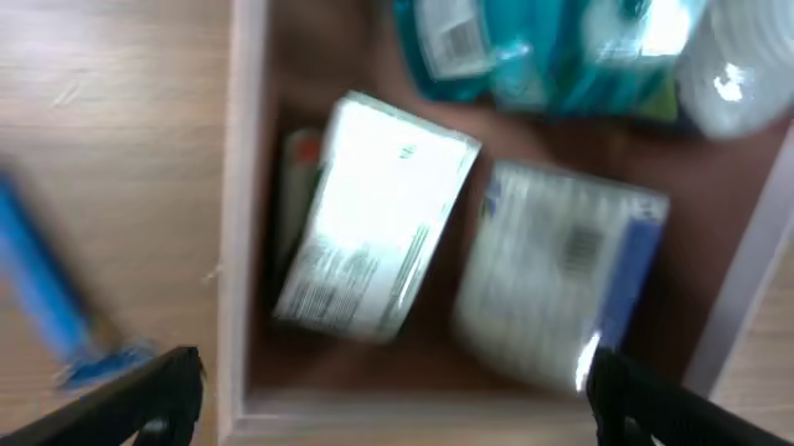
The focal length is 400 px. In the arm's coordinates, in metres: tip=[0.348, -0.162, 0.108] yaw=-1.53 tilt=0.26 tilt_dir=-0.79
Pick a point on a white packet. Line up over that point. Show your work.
White packet: pixel (374, 223)
Going straight down, the gripper lands at: (363, 265)
Gap right in the picture ≈ 0.005 m
Gap up in the picture ≈ 0.016 m
Picture right, in the arm's axes = (cos(yaw), sin(yaw)) = (cos(-1.53), sin(-1.53)) = (0.041, -0.999)
Picture up, in the arm's axes = (-sin(yaw), cos(yaw)) = (0.999, 0.041)
Move = gap right × picture right + gap up × picture up = 0.005 × (0.041, -0.999) + 0.016 × (0.999, 0.041) = (0.016, -0.004) m
New position = tip + move = (0.348, -0.162) + (0.016, -0.004) = (0.364, -0.166) m
Length of the move = √(0.016² + (-0.004)²) = 0.016 m
Lined up before moving (within 0.02 m)? 0.016 < 0.02, so yes
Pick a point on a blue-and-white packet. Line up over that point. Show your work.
Blue-and-white packet: pixel (558, 273)
Going straight down, the gripper lands at: (363, 265)
Gap right in the picture ≈ 0.081 m
Gap up in the picture ≈ -0.007 m
Picture right, in the arm's axes = (cos(yaw), sin(yaw)) = (cos(-1.53), sin(-1.53)) = (0.041, -0.999)
Picture up, in the arm's axes = (-sin(yaw), cos(yaw)) = (0.999, 0.041)
Move = gap right × picture right + gap up × picture up = 0.081 × (0.041, -0.999) + (-0.007) × (0.999, 0.041) = (-0.004, -0.081) m
New position = tip + move = (0.348, -0.162) + (-0.004, -0.081) = (0.344, -0.243) m
Length of the move = √((-0.004)² + (-0.081)²) = 0.081 m
Lined up before moving (within 0.02 m)? 0.081 ≥ 0.02, so no
